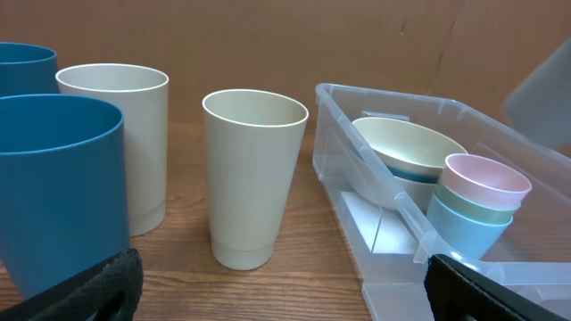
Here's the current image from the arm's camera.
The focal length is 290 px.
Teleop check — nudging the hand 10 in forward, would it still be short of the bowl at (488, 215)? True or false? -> false
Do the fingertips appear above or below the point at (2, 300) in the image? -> The fingertips appear above the point at (2, 300) in the image.
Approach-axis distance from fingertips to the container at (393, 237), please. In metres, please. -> Moving straight along its axis, the tool tip reaches the level of the container at (393, 237) after 0.12 m.
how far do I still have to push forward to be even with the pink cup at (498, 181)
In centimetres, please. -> The forward distance from the fingertips along the tool axis to the pink cup at (498, 181) is 19 cm.
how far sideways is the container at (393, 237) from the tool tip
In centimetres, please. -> To line the gripper up with the container at (393, 237), it needs to move 9 cm to the right.
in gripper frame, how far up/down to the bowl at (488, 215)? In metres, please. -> The up/down offset of the bowl at (488, 215) from the tool axis, in the gripper's frame, is 0.09 m down.
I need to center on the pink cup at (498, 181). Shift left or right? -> To grasp the pink cup at (498, 181), the jaws have to slide right.
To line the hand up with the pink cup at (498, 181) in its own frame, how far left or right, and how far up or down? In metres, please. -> To line the gripper up with the pink cup at (498, 181) in its own frame, it should move 0.22 m to the right and 0.08 m down.
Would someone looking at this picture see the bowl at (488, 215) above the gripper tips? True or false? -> True.
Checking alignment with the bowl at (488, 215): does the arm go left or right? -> Horizontally, the bowl at (488, 215) is offset from the gripper to the right.
